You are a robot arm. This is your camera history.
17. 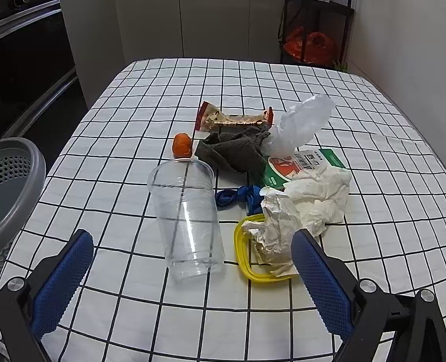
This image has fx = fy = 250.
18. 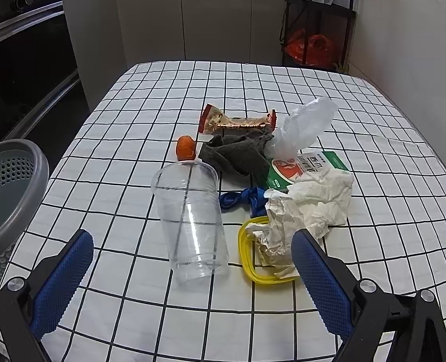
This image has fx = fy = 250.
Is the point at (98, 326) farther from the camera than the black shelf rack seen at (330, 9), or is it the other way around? The black shelf rack seen at (330, 9)
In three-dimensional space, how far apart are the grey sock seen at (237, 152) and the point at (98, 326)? 22.9 centimetres
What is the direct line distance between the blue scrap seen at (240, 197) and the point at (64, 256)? 20.7 centimetres
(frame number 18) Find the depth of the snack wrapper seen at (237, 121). 38.0 centimetres
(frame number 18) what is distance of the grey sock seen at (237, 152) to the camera 27.4 centimetres
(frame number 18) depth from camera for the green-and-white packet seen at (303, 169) 28.4 centimetres
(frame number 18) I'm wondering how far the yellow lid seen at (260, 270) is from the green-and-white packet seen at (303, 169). 13.0 centimetres
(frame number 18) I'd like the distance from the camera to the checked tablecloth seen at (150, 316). 18.6 centimetres
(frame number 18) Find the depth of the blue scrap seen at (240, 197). 26.8 centimetres
